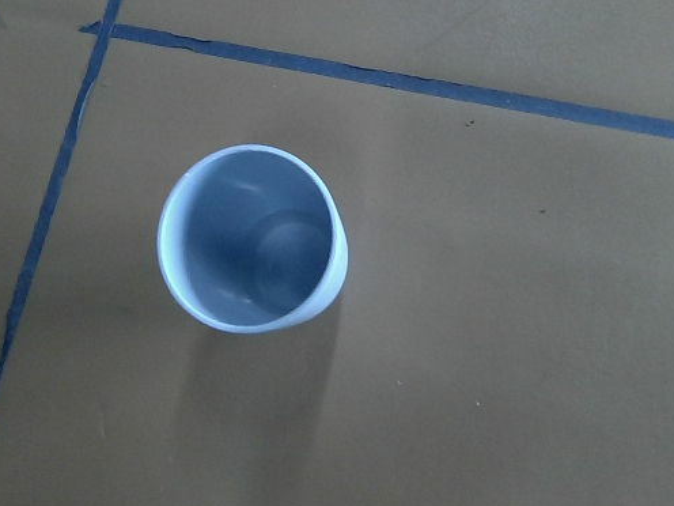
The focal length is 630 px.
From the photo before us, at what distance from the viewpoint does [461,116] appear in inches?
14.29

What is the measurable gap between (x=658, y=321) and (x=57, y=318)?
1.118ft

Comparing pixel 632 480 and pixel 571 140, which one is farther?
pixel 571 140

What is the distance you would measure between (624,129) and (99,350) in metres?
0.327

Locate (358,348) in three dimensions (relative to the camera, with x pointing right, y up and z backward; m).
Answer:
(0.012, -0.053, -0.352)

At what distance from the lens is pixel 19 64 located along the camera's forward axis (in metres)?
0.408

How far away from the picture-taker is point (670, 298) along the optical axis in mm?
334

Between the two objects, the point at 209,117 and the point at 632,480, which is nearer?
the point at 632,480

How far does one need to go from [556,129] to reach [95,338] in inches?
11.56

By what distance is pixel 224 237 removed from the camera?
0.329m

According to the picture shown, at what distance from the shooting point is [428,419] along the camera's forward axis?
1.123 feet

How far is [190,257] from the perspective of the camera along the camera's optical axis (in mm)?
292

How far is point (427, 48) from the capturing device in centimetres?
37.2

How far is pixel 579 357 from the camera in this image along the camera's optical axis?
33.6 centimetres

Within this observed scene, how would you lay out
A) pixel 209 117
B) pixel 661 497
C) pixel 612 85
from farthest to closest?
pixel 209 117 > pixel 612 85 > pixel 661 497

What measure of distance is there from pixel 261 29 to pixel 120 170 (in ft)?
0.407

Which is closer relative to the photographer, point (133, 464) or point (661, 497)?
point (661, 497)

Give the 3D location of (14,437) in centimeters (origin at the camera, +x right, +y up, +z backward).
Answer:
(-19.0, -10.8, -37.2)

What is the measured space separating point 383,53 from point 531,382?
0.679ft

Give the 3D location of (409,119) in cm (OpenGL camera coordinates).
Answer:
(4.3, 7.9, -36.7)

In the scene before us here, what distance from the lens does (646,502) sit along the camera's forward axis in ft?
1.057

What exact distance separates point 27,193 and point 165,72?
0.377ft

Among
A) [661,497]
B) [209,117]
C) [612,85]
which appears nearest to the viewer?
[661,497]
